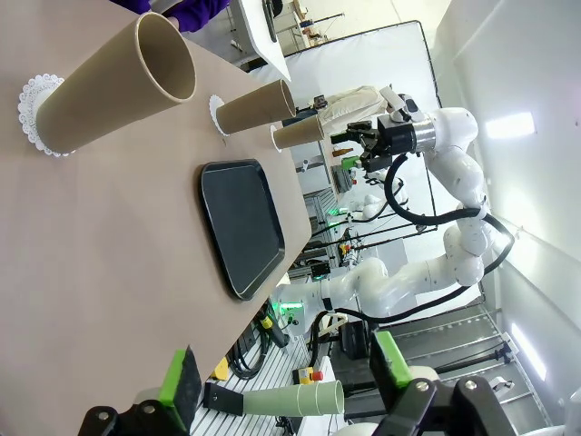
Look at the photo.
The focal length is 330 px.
[INFO] the surface at (462, 36) range from camera (centimeters): 301
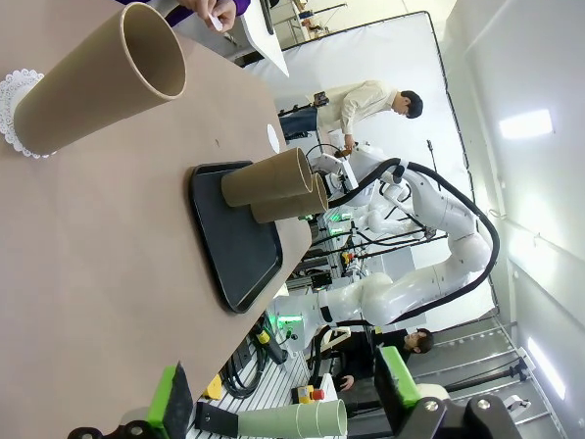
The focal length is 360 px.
[INFO] the surface at (439, 321) range from camera (centimeters): 298
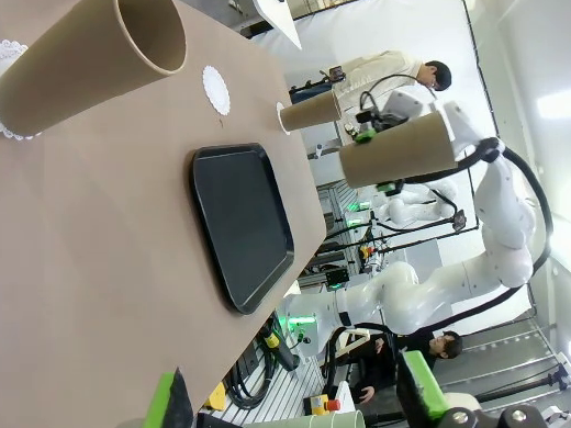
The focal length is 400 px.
[INFO] the surface at (206, 89) range from camera (centimeters): 68
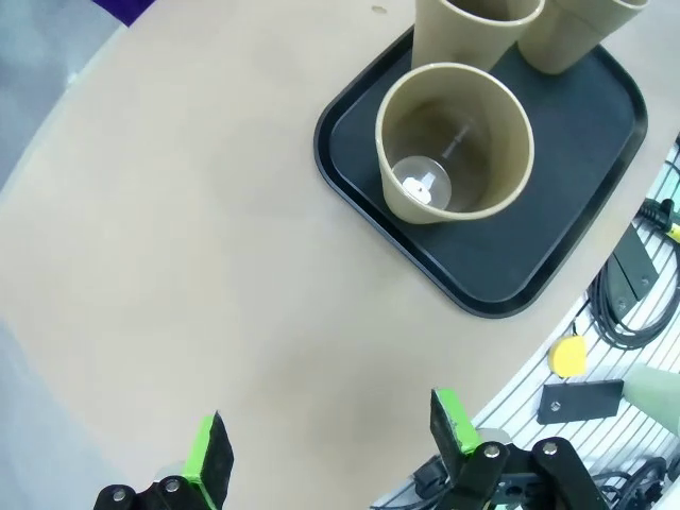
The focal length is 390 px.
[INFO] the surface at (64, 139) range from camera (centimeters): 34
